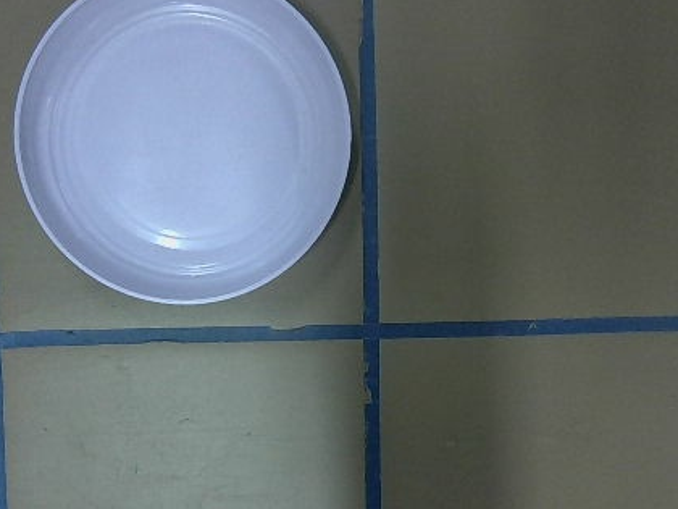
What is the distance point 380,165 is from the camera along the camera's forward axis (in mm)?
474

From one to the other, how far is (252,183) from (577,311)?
22.1 centimetres

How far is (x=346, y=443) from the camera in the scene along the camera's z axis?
0.479 metres

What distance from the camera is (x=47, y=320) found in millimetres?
469

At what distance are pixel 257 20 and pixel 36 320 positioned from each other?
233 millimetres

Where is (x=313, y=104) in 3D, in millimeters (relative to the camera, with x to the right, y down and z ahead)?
(-15, -91, 460)

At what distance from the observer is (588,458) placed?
486 mm

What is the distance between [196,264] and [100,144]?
0.310 ft

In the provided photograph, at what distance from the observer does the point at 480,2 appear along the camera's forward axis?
0.474 m

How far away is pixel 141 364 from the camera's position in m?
0.472

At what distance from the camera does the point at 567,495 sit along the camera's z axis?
1.594 ft

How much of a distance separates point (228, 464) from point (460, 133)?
258 mm

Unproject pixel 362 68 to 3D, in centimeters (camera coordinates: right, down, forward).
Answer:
(1.4, -11.5, 47.2)

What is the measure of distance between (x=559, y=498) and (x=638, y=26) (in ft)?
0.993

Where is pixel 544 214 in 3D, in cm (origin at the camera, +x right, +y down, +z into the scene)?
(13.0, -2.5, 48.0)

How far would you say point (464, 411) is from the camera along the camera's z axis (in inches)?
18.94

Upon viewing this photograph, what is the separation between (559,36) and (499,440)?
0.844ft

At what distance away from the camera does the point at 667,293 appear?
485 millimetres

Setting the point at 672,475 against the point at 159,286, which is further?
the point at 672,475
